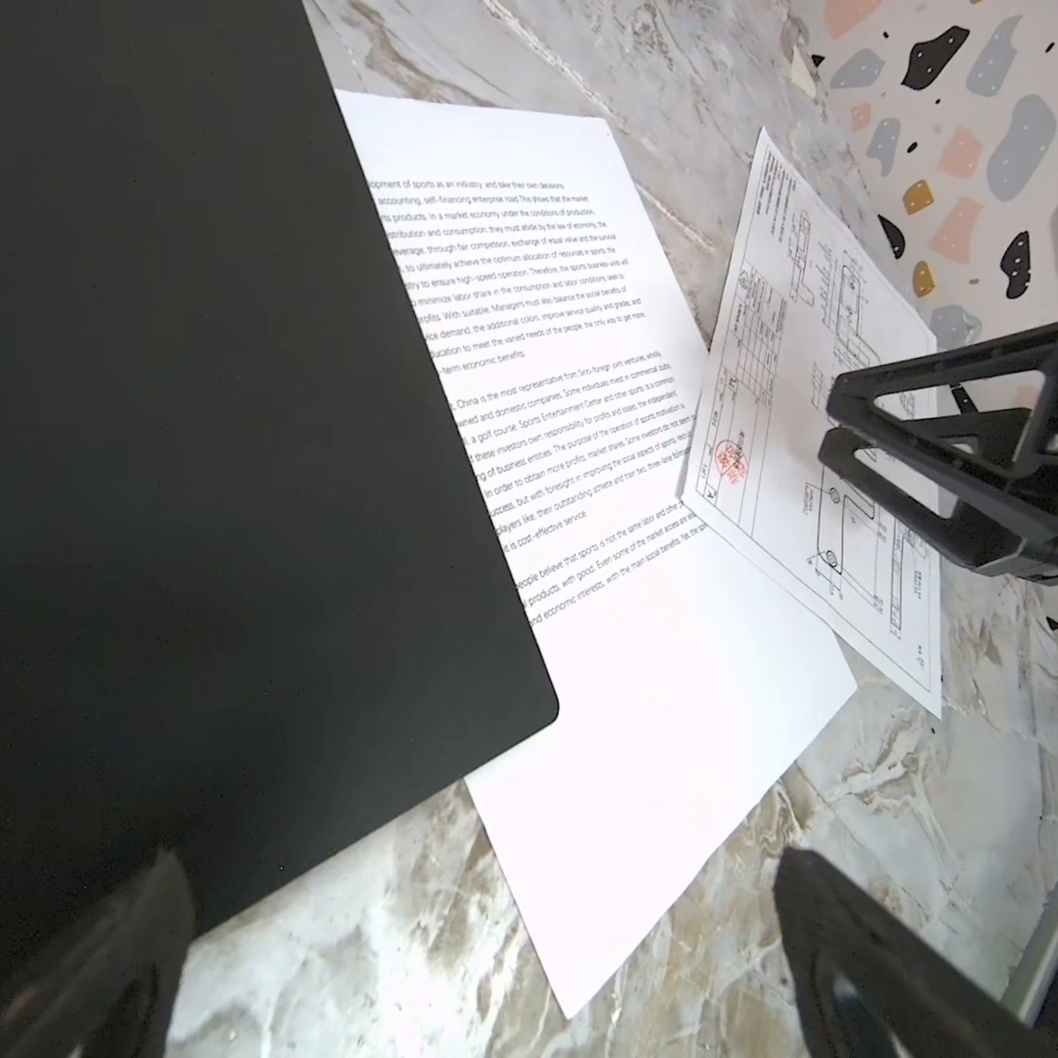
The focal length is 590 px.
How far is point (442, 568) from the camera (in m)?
0.189
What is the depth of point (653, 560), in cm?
24.0
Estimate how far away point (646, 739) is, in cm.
21.6
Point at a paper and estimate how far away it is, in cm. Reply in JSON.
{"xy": [698, 674], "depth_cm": 23.7}
